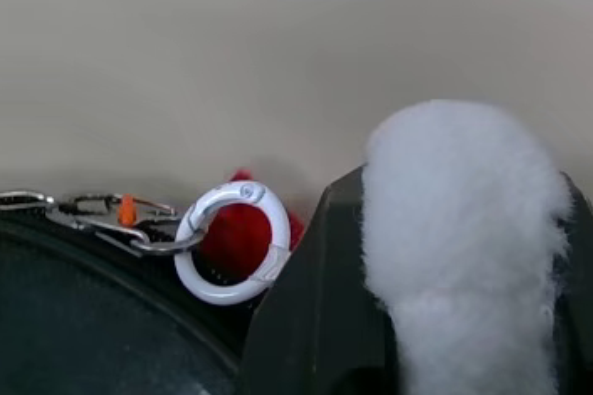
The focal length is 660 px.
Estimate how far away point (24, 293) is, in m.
0.12
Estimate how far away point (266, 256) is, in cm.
11.9
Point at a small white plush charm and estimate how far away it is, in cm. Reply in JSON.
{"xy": [469, 197], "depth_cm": 6.8}
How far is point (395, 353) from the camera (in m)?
0.06
